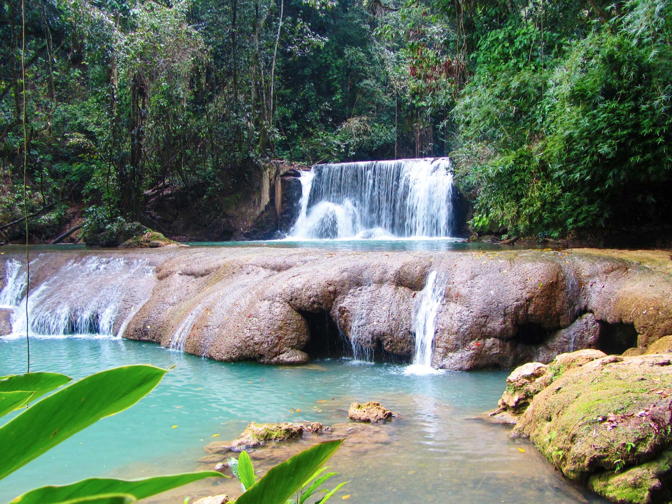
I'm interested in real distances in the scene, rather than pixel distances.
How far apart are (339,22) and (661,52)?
1905 cm

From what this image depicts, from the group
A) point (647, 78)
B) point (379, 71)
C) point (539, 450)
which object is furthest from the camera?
point (379, 71)

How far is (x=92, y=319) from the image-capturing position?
9.41m

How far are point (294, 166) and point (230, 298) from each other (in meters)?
12.2

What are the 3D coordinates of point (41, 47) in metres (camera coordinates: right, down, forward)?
(-6.82, -4.74, 12.71)

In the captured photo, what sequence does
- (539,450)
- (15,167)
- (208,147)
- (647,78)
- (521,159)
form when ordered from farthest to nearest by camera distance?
(208,147) → (15,167) → (521,159) → (647,78) → (539,450)

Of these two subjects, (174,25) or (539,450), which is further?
(174,25)

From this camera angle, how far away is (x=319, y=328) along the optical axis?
811 cm

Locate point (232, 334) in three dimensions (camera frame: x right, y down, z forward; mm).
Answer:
(-1397, 1113, 7412)

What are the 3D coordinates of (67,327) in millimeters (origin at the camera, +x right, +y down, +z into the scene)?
(-4599, 1299, 9404)

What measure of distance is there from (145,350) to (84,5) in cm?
818

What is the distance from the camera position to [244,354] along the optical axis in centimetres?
725

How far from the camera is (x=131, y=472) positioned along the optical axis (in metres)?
3.91

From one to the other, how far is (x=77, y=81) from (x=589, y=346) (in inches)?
655

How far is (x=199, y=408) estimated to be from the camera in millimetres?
5350

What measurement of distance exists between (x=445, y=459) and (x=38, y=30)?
13.1 meters

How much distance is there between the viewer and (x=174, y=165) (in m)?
18.1

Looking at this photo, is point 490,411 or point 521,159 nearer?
point 490,411

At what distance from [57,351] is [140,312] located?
4.58ft

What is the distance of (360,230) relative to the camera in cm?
1788

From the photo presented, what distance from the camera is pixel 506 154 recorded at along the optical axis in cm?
1092

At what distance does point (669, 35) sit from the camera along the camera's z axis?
8428 mm

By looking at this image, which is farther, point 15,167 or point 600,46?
point 15,167
